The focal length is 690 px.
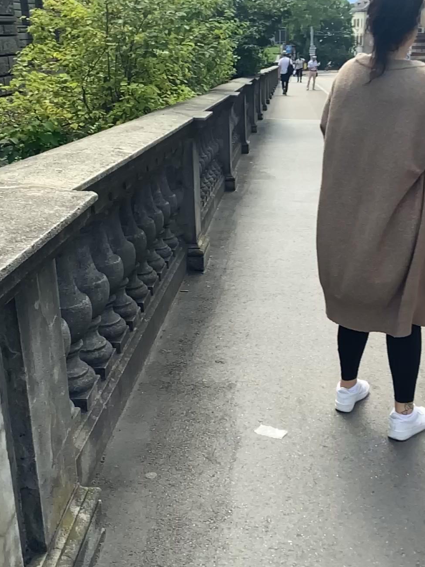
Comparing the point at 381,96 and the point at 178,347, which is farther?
the point at 178,347

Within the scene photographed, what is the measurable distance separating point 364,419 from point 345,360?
11.2 inches

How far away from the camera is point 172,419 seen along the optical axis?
283 centimetres

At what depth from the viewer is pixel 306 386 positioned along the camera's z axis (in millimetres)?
3090

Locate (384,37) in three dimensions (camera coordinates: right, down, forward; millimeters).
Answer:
(573, -820, 2267)

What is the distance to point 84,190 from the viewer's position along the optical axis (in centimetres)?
190

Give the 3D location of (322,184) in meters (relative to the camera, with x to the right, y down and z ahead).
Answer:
(0.40, -0.36, 2.51)

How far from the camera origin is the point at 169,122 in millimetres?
3979

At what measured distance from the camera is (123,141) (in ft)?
9.57

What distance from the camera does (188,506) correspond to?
2291 mm

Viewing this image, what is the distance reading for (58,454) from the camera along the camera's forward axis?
202cm

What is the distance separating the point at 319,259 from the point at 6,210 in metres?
1.31

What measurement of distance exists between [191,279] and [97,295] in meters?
1.74

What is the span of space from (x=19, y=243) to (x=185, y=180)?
3536 millimetres

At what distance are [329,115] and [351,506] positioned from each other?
1.36 meters

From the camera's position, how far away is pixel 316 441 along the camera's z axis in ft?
8.69

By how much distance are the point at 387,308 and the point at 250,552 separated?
1004 mm

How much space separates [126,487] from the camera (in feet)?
7.87

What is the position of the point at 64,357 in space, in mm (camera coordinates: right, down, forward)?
(-521, 260, 2491)
